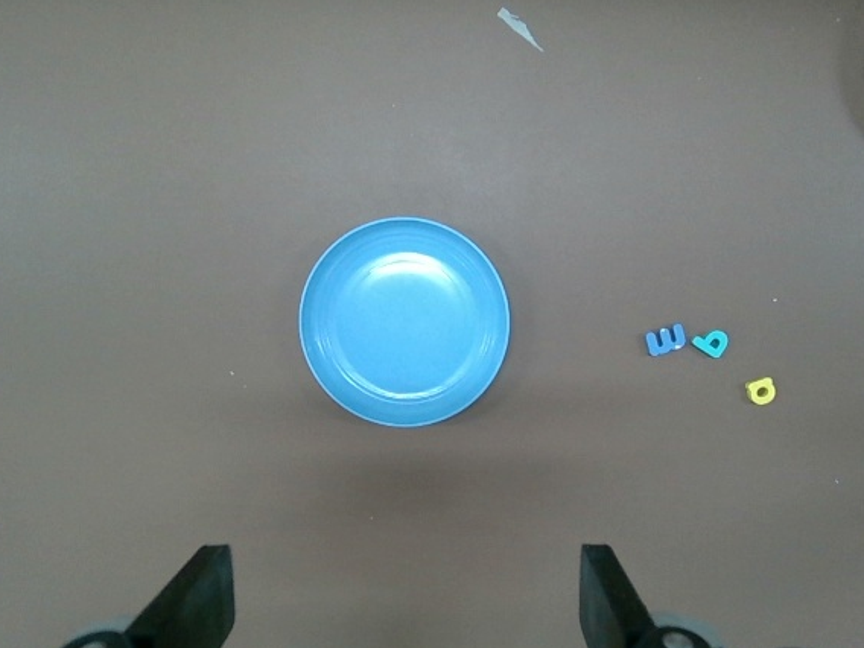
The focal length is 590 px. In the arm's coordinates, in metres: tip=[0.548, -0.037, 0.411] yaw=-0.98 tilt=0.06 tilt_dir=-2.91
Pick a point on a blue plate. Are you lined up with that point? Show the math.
Blue plate: pixel (405, 304)
Going straight down, the gripper lands at: (444, 339)
Offset right in the picture ≈ -0.036 m
Offset up in the picture ≈ 0.034 m
Picture right, in the arm's axes = (cos(yaw), sin(yaw)) = (cos(-0.98), sin(-0.98)) = (0.557, -0.830)
Picture up, in the arm's axes = (-sin(yaw), cos(yaw)) = (0.830, 0.557)
Move = offset right * picture right + offset up * picture up = -0.036 * (0.557, -0.830) + 0.034 * (0.830, 0.557) = (0.008, 0.049) m
Target = tip + move = (0.548, -0.037) + (0.008, 0.049) = (0.556, 0.012) m
Length of the move = sqrt(0.008^2 + 0.049^2) = 0.050 m
Lined up (within 0.02 m)? 0.050 >= 0.02, so no
